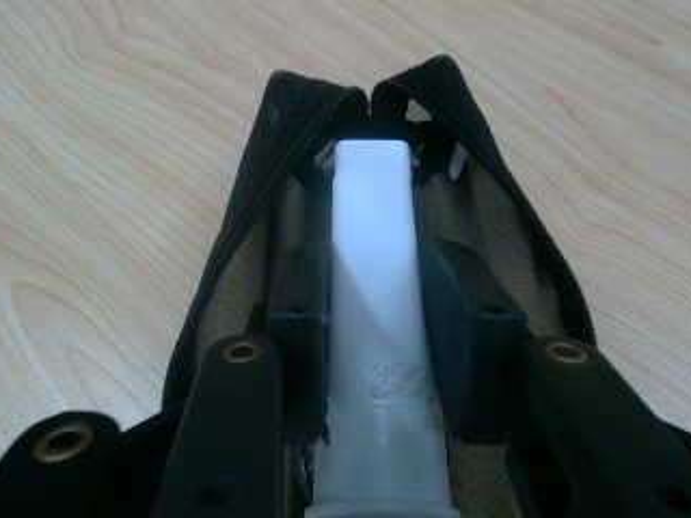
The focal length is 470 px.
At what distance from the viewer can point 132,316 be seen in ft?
0.598

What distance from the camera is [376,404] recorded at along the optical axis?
8.7cm

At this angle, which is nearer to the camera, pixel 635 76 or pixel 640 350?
pixel 640 350

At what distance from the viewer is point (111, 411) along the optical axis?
0.169 m

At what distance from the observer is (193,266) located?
0.623 feet

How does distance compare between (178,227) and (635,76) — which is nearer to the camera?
(178,227)

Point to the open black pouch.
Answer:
(227, 270)

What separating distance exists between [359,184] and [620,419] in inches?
3.33

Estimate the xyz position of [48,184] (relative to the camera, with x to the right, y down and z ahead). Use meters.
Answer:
(-0.134, -0.034, 0.206)

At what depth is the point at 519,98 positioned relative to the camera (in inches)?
8.60

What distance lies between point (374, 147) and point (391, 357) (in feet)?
0.228

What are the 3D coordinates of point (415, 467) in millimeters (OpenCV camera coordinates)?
(12, 36, 82)

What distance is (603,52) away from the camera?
0.746 feet

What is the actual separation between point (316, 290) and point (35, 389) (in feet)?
0.489

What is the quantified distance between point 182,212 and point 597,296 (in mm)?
170

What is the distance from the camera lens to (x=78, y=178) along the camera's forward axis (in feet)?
0.680

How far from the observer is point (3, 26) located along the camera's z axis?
0.245m

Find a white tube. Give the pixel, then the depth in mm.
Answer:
(370, 270), 106 mm

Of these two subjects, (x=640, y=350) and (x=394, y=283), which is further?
(x=640, y=350)
